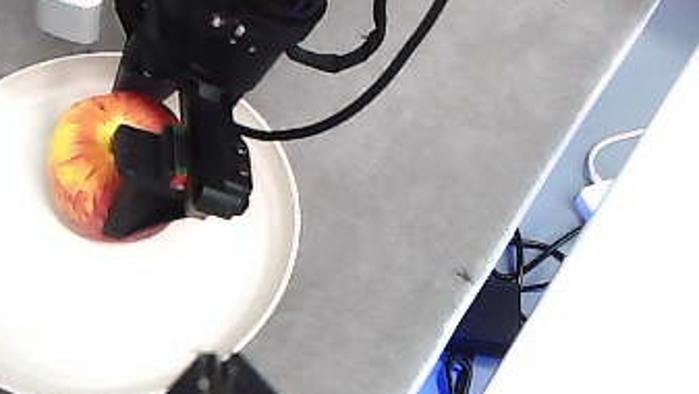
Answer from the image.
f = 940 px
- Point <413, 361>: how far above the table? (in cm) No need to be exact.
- 0cm
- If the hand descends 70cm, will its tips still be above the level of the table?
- no
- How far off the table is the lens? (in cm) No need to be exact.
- 44cm
